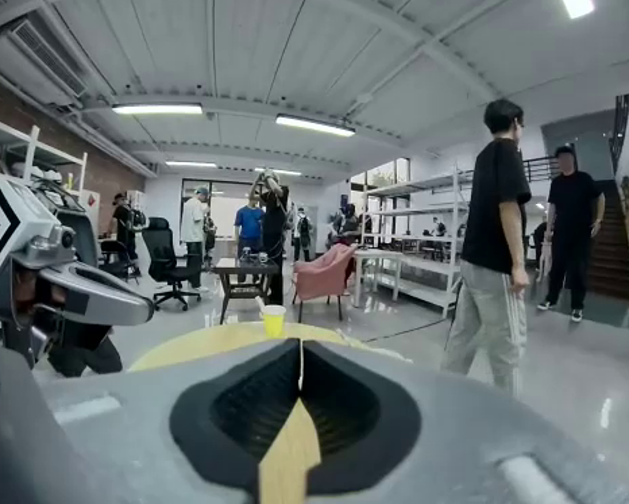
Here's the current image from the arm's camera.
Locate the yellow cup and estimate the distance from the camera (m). column 274, row 320, 0.58 m
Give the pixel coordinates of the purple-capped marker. I can't find the purple-capped marker in this picture.
